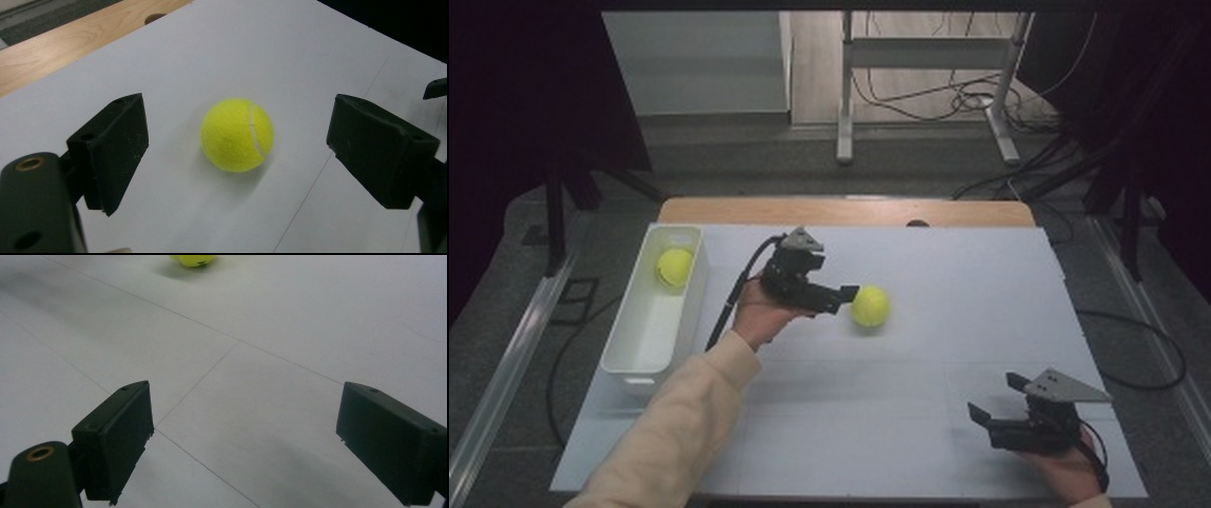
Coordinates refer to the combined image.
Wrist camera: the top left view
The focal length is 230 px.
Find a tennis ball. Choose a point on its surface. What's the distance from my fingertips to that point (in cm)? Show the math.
Where the fingertips would meet: pixel (233, 116), depth ≈ 10.8 cm
Tennis ball: pixel (237, 136), depth ≈ 18.0 cm
Ahead = object depth - fingertip depth = 18.0 - 10.8 = 7.2 cm
Right of the fingertips ≈ 0.6 cm
Down from the fingertips ≈ 1.2 cm
Total distance = √(ahead² + right² + down²) = √(7.2² + 0.6² + 1.2²) = 7.3 cm
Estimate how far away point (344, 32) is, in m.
0.39
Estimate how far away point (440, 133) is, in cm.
29.1
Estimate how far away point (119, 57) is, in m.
0.29
